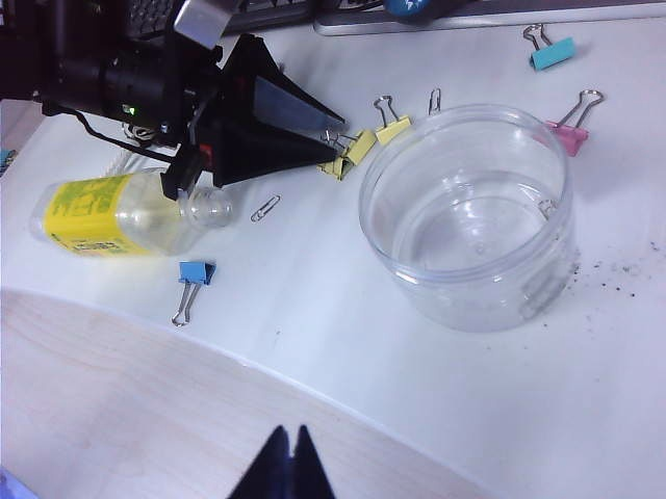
[request] Is the bottle seen at column 107, row 215's pixel column index in the image lower than the blue clip seen at column 560, row 51's?
[reply] yes
[request] If the bottle seen at column 107, row 215 switched sides relative to the gripper, would it end up on the camera's right?
[reply] yes
[request] A graduated filter darkens the photo progressively toward its top edge. Which of the bottle seen at column 107, row 215 or the blue clip seen at column 560, row 51 gets darkened more?
[reply] the blue clip
